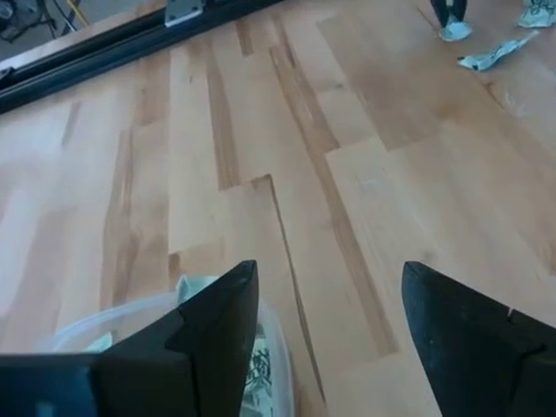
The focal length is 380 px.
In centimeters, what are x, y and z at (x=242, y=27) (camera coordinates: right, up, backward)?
(-4.1, 21.5, -44.8)

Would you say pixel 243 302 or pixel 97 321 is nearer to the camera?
pixel 243 302

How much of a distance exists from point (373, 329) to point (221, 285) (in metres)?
0.137

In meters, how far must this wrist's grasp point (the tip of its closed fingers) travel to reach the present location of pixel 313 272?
0.123

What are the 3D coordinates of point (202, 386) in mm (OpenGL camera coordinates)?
(-13, -30, -62)

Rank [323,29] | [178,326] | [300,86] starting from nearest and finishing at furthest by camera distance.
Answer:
[178,326], [300,86], [323,29]

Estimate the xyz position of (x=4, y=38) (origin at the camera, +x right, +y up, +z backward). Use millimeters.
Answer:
(-2390, 1484, -3392)

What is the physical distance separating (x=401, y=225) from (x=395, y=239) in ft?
0.035

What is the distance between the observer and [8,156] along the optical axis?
0.435m

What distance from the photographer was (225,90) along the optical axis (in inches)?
15.02

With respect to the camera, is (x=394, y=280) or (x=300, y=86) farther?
(x=300, y=86)

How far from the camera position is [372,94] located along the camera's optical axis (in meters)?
0.310

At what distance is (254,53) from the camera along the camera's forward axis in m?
0.406

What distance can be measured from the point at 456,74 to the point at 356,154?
11.0 cm

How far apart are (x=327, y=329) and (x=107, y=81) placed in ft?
1.381

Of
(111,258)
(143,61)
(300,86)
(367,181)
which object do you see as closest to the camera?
(367,181)

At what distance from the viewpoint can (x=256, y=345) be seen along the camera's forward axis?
0.170m

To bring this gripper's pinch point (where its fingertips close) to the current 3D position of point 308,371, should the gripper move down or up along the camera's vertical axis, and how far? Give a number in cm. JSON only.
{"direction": "down", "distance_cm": 6.6}

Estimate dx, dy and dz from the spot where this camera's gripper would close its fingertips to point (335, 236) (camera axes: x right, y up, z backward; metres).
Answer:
(0.021, 0.002, -0.132)

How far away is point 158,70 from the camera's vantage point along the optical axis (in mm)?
449

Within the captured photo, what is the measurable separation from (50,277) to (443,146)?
0.313m

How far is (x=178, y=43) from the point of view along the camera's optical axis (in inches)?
18.66

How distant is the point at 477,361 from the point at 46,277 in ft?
1.053

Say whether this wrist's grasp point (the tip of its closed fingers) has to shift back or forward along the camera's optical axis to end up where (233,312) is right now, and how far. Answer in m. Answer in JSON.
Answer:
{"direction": "back", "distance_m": 0.030}

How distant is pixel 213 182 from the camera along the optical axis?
1.007ft

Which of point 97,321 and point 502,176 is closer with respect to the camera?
point 502,176

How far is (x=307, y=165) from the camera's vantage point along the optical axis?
0.286 m
